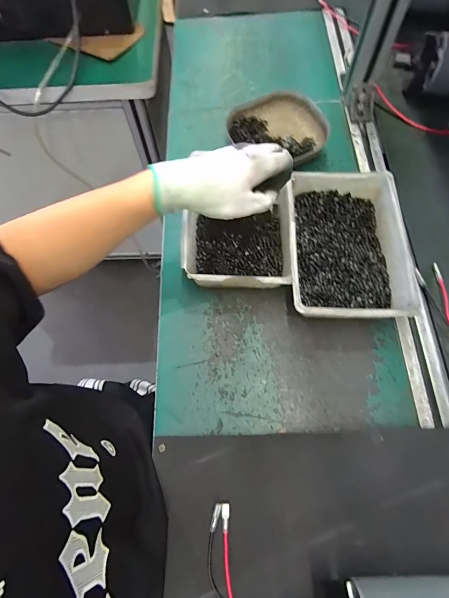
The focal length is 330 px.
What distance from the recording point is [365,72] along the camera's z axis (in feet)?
1.662

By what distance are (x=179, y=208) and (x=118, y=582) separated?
1.110 feet

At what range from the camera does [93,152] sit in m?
0.754

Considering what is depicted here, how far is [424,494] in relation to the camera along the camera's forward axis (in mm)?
340

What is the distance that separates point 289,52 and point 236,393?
63.2 centimetres

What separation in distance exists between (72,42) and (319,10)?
1.568ft

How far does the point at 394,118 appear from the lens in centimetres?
53.7

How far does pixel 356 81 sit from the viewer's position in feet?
1.697

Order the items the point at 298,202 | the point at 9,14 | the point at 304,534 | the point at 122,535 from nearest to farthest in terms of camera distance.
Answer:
the point at 122,535 → the point at 304,534 → the point at 298,202 → the point at 9,14

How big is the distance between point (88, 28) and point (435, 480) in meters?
0.897

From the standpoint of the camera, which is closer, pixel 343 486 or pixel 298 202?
pixel 343 486

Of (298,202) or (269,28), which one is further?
(269,28)

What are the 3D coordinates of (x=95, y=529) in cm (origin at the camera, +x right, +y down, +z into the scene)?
(-9.7, 17.3, 25.0)

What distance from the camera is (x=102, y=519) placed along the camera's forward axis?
25.7cm

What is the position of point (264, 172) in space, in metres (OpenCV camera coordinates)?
(0.044, -0.140, 0.365)

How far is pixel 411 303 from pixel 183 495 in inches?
12.85

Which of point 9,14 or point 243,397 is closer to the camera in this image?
point 243,397

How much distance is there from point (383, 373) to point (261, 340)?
149 mm

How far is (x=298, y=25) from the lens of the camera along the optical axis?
63.8 cm

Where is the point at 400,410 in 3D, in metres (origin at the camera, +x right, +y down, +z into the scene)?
(0.199, 0.127, 0.376)

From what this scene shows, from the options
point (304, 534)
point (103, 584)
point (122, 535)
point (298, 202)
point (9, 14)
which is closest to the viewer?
point (103, 584)

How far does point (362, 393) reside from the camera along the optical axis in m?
0.388

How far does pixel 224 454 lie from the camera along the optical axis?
1.198ft
